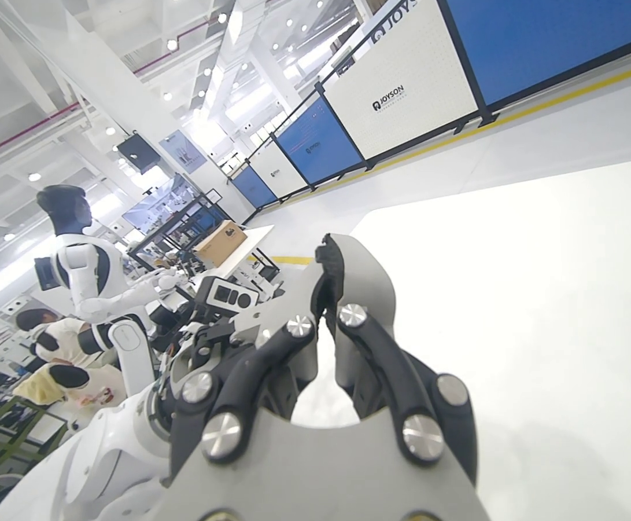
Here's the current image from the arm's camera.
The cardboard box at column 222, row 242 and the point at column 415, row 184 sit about 160 cm from each other.
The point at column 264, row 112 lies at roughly 553 cm from the camera.
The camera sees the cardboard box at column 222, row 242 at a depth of 176 cm.
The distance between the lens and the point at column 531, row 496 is 18 cm.
